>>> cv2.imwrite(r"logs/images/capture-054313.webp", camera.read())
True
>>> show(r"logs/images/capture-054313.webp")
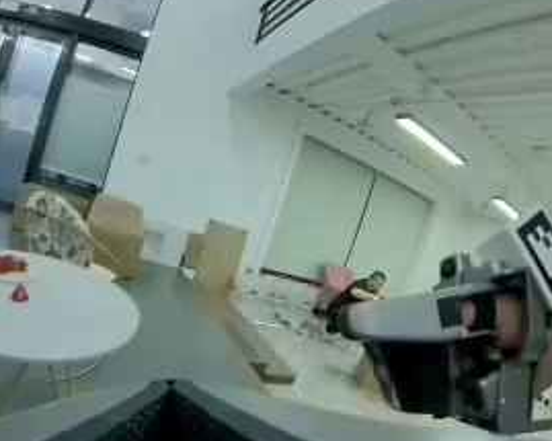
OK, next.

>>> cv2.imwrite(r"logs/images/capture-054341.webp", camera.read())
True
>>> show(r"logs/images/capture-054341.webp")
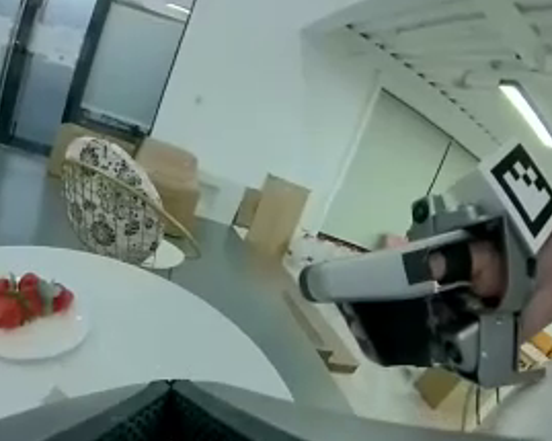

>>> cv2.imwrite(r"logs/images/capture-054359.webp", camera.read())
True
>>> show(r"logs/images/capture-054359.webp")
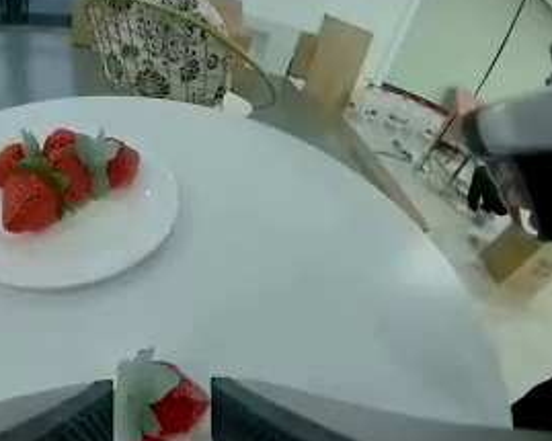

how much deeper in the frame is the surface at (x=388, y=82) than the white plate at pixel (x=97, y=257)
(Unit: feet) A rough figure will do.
About 12 ft
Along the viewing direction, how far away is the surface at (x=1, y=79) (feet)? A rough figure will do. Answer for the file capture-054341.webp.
About 8 ft
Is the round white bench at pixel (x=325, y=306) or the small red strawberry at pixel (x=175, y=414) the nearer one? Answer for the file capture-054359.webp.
The small red strawberry
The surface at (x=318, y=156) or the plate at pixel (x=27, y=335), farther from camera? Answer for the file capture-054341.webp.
The surface at (x=318, y=156)
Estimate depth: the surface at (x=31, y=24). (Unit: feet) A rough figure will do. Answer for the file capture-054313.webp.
About 9 ft
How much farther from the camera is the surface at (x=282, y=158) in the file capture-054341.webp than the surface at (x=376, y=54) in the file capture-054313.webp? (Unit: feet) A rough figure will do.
4 ft
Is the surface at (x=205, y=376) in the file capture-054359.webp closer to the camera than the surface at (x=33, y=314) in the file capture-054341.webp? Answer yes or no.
Yes
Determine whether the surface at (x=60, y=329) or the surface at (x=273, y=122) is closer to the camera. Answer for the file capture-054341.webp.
The surface at (x=60, y=329)
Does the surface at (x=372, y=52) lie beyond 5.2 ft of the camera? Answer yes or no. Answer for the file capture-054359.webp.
Yes
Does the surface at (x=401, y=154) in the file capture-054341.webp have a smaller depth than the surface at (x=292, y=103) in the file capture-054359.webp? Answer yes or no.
No
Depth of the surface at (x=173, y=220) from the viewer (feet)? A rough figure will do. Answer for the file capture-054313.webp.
About 12 ft
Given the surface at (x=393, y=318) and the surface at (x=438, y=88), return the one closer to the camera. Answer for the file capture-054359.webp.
The surface at (x=393, y=318)
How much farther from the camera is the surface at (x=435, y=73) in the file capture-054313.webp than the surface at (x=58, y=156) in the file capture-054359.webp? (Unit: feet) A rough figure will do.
8 ft
